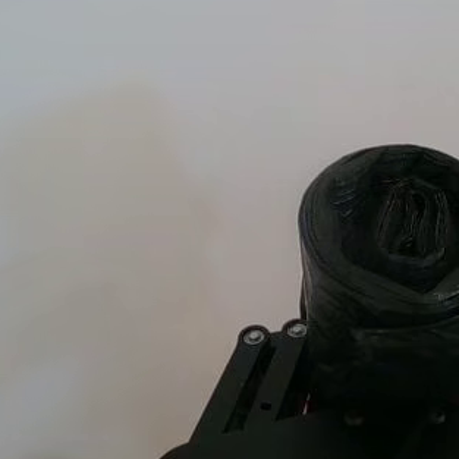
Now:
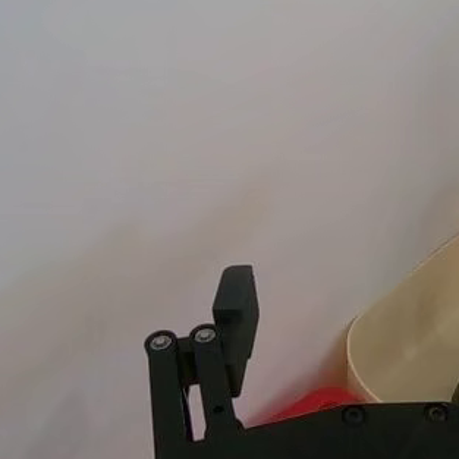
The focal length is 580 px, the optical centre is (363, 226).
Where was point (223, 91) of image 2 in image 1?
[424, 121]
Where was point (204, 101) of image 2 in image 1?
[413, 127]
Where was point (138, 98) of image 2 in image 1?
[377, 124]
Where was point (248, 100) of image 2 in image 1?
[439, 127]
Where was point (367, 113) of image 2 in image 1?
out of view
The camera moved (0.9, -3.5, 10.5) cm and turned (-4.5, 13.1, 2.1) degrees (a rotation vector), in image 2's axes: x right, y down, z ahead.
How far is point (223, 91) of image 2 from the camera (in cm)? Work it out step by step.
Same point in image 1: (424, 121)
Lens distortion: small
Corrected for the turn = (424, 121) rotated by (4.5, -13.1, -2.1) degrees = (286, 73)
Shift in x = 286 - 223 = 63 px
Pixels from centre = 286 - 363 = -77 px
Depth = (focal length * move right - pixels from centre * move ahead) / shift = (580 * 0.9 - (-77) * 10.5) / 63 = (522 - (-808.5)) / 63 = 1330.5 / 63 = 21.1 cm
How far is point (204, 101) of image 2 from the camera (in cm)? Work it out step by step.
Same point in image 1: (413, 127)
Lens distortion: small
Corrected for the turn = (413, 127) rotated by (4.5, -13.1, -2.1) degrees = (275, 79)
Shift in x = 275 - 204 = 71 px
Pixels from centre = 275 - 363 = -88 px
Depth = (focal length * move right - pixels from centre * move ahead) / shift = (580 * 0.9 - (-88) * 10.5) / 71 = (522 - (-924)) / 71 = 1446 / 71 = 20.4 cm
